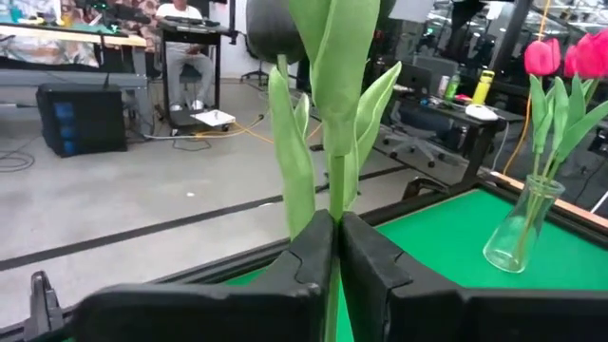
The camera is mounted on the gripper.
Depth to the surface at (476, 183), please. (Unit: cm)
74.8
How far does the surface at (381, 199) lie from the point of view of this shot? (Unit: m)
2.428
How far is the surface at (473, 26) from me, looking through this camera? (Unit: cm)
315.6
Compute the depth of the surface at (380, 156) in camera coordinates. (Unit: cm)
329.8
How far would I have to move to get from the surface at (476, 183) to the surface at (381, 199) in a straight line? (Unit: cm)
169.8
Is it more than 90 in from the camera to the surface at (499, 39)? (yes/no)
Yes.
